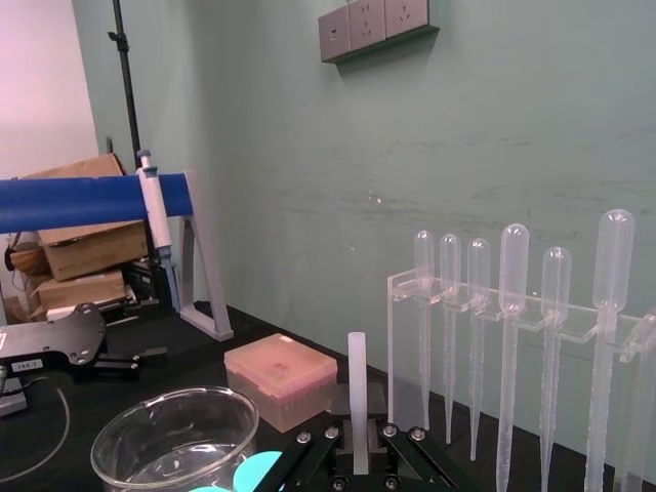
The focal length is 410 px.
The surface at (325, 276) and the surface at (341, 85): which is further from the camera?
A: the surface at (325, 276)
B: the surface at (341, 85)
A
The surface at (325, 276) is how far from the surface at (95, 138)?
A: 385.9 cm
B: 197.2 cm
B
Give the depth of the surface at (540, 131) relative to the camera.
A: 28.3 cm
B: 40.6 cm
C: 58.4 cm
C
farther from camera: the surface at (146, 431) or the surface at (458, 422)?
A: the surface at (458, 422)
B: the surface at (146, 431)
A
